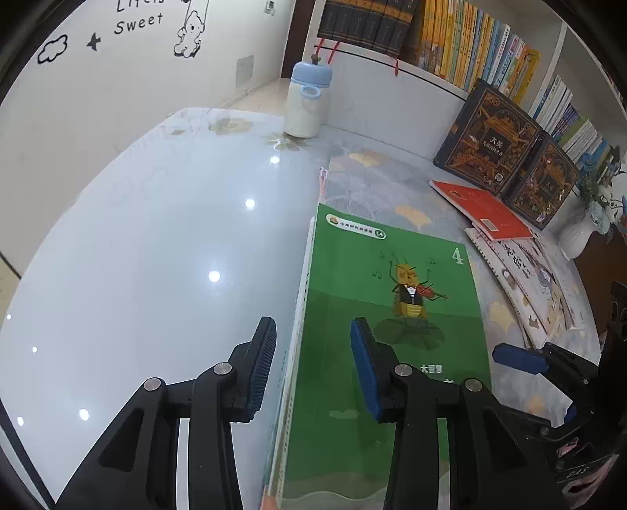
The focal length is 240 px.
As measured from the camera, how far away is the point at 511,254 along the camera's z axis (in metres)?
0.291

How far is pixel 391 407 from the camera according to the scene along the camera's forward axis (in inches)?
2.41

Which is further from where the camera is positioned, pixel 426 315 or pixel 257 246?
pixel 257 246

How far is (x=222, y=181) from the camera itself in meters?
0.279

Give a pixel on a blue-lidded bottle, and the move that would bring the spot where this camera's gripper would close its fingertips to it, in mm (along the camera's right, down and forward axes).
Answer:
(308,102), offset (-4, -287, 192)

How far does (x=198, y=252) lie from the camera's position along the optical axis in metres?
0.211

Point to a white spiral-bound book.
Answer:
[525,275]

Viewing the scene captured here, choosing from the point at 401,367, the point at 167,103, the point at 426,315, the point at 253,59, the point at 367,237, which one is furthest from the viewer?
the point at 253,59

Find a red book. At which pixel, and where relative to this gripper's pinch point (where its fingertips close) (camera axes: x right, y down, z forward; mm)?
[482, 212], offset (296, -120, 202)

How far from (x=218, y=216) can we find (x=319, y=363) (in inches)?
7.36

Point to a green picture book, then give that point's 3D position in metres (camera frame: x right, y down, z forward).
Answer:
(353, 306), at (0.029, 0.030, 0.159)

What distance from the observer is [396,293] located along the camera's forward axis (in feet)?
0.569

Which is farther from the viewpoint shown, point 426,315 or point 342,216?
point 342,216

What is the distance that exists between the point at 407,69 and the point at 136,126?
148.3 centimetres

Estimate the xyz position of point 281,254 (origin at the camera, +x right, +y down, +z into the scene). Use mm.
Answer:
(-28, -7, 227)

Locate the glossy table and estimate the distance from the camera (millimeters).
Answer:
(157, 255), 200 millimeters

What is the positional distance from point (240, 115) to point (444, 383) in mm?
533

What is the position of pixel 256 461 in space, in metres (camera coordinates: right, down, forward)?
(-0.036, 0.133, 0.117)

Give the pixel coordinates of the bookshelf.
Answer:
(470,47)

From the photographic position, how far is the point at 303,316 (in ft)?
0.477

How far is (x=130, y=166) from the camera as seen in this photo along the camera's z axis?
27.5 centimetres

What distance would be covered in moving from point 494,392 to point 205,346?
0.281m

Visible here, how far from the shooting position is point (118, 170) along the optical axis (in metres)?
0.265
